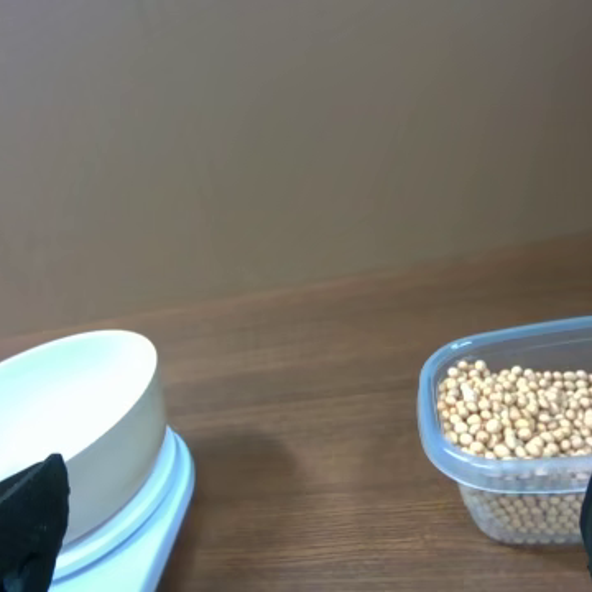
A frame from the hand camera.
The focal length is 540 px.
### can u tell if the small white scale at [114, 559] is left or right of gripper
left

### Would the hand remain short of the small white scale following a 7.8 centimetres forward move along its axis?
Yes.

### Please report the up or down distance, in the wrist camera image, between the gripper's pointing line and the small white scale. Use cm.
down by 19.2

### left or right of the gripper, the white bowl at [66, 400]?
left

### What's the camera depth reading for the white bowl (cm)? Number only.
39.7

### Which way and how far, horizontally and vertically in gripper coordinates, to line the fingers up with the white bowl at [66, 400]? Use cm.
left by 19.6, then down by 16.5

